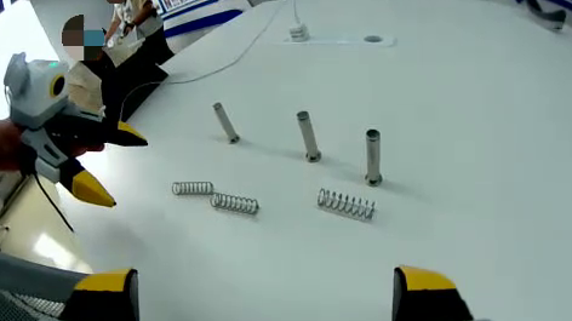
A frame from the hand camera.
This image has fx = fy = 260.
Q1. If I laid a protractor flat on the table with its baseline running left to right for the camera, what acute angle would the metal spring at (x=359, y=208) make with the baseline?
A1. About 31°

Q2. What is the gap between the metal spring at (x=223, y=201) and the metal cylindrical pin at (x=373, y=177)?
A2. About 0.105 meters

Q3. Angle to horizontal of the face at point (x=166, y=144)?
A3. About 0°

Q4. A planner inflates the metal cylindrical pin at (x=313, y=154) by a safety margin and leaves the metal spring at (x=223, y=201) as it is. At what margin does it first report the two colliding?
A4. About 0.070 meters

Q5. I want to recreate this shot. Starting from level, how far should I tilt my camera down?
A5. About 43°

